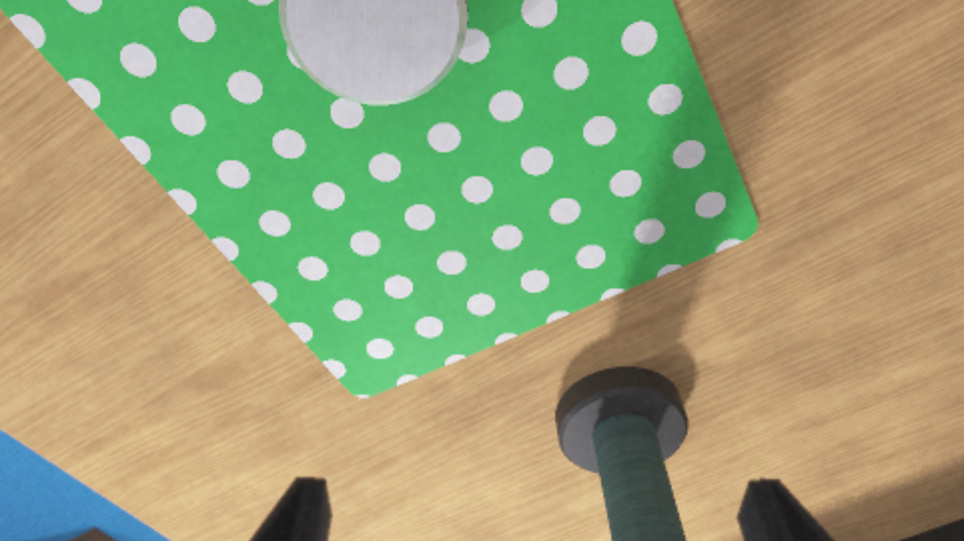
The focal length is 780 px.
Estimate the left/right move needed to align the gripper with the can near (x=373, y=5).
left: 5.5 cm
Estimate the distance between the fingertips and pixel (x=808, y=131).
about 36.4 cm
Give the along-axis distance from the fingertip plane to pixel (x=93, y=79).
about 29.4 cm
Relative to the hand, does pixel (x=277, y=187) fall on the left or right?
left
Would a 18 cm advance of the TCP along its approach vector fall short of the can near (x=373, y=5)?
yes
Given the gripper's current pointing direction, how far ahead of the fingertips is pixel (x=277, y=187)?
about 29.5 cm
On which side, left or right, of the fingers is pixel (x=93, y=79)?
left
